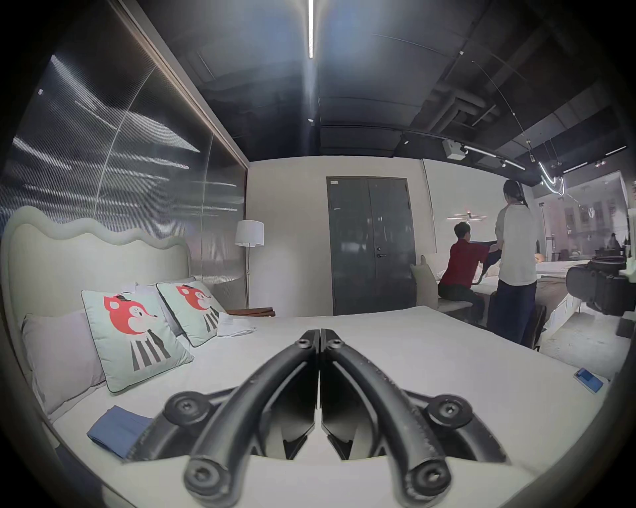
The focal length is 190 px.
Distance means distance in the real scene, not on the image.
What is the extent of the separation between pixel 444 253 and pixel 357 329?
9.079ft

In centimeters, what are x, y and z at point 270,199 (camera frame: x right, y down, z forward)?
(-78.3, -89.2, 292.9)

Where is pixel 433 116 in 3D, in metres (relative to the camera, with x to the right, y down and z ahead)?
(2.088, -2.510, 2.391)

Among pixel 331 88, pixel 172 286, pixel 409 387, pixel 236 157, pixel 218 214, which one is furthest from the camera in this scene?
pixel 236 157

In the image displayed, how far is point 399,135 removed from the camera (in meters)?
2.327

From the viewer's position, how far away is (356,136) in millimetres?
2447

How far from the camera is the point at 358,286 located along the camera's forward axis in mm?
2872

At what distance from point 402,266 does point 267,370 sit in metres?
3.145

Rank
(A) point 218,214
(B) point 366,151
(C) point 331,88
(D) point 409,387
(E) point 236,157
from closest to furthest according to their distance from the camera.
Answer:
(D) point 409,387 → (C) point 331,88 → (A) point 218,214 → (E) point 236,157 → (B) point 366,151

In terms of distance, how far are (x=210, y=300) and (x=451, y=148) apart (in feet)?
14.641

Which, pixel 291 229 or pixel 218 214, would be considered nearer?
pixel 218 214

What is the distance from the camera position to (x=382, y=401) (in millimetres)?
49

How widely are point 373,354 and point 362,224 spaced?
2.448 meters

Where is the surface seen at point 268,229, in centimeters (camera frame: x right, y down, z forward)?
(-78.5, -39.9, 289.3)

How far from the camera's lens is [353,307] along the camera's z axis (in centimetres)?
285.5

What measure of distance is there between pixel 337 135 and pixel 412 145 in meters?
1.689

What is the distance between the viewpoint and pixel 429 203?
9.590 ft

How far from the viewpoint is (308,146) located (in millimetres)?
2928

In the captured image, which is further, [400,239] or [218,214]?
[400,239]

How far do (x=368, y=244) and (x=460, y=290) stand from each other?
162.7 cm

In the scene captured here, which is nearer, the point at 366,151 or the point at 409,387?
the point at 409,387

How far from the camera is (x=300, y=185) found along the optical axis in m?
2.943

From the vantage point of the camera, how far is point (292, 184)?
9.661 ft
